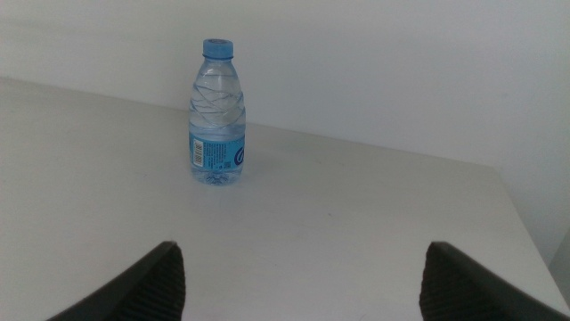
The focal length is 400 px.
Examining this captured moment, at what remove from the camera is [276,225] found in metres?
0.428

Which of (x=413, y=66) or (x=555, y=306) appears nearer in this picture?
(x=555, y=306)

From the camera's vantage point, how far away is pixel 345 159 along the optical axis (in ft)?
1.948

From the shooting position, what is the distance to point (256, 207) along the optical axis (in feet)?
1.485

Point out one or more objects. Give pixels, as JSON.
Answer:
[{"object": "water bottle", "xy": [216, 112]}]

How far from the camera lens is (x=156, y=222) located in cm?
40.9

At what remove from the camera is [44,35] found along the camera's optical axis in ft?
2.235

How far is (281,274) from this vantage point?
14.35 inches

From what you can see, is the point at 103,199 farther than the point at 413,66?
No

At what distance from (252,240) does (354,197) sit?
0.510 feet

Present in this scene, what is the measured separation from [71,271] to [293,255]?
0.632 feet

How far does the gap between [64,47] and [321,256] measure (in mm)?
577

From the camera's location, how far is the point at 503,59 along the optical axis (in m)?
0.556

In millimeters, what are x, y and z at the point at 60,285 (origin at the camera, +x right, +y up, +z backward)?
(-181, -100, -324)

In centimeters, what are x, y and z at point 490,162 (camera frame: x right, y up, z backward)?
(31.5, -0.3, -62.5)

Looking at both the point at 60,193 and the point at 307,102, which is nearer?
the point at 60,193

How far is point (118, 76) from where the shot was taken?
0.688m

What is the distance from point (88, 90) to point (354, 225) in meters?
0.536
